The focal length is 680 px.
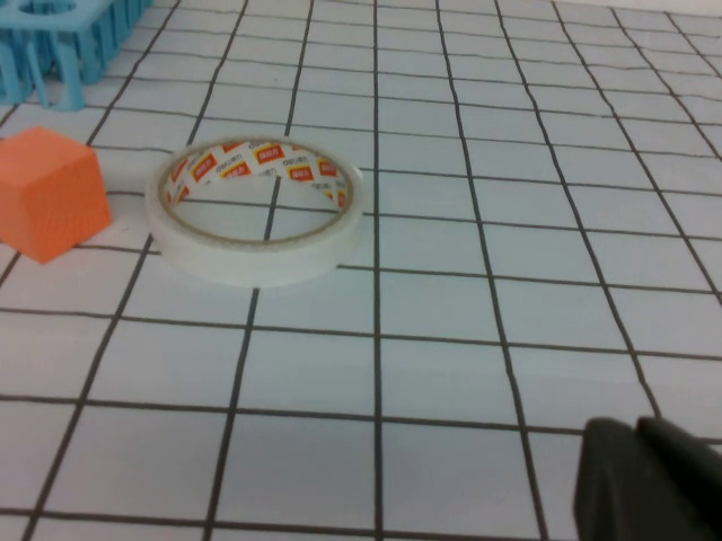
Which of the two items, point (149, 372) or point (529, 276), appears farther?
point (529, 276)

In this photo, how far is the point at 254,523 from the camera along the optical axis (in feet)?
0.654

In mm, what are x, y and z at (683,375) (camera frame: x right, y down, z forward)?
(125, 37, 259)

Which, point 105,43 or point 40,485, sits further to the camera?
point 105,43

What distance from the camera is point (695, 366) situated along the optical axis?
0.865 ft

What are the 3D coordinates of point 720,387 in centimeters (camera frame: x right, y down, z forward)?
(13.8, 4.1, 25.7)

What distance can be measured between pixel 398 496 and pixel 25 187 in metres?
0.171

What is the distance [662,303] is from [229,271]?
182 mm

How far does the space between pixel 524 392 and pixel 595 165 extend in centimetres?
18.1

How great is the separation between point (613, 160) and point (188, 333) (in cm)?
25.7

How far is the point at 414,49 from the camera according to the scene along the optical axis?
1.573ft

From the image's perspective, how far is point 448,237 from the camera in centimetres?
31.4

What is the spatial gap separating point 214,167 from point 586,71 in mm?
286

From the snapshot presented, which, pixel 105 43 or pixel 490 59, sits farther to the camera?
pixel 490 59

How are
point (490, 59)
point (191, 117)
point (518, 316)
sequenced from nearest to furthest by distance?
point (518, 316), point (191, 117), point (490, 59)

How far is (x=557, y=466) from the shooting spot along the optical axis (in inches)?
8.79

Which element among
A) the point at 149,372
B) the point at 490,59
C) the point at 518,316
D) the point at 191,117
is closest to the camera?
the point at 149,372

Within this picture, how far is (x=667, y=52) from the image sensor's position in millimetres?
513

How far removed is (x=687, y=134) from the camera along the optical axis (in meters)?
0.414

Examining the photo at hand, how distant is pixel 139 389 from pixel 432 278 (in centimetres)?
12.7

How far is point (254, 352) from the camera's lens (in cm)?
24.9

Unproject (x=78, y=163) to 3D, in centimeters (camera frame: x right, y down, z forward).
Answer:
(-10.6, -4.4, 26.6)

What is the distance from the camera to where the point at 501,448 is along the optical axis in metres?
0.227
